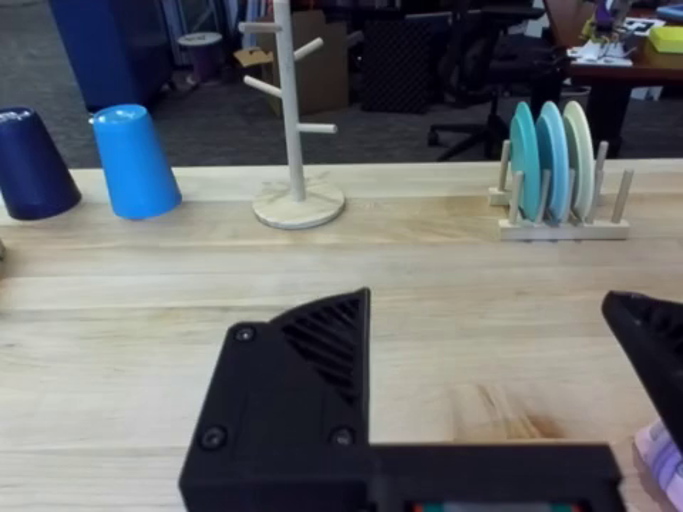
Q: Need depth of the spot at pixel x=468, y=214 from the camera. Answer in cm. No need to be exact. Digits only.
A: 55
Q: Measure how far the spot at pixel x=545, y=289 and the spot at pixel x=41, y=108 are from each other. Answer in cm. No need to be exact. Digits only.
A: 384
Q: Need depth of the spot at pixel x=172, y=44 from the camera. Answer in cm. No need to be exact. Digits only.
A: 387
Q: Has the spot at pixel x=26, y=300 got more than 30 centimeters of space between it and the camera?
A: yep
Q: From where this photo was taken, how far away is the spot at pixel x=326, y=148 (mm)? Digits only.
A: 2794
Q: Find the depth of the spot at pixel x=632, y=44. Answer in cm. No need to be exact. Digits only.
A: 135
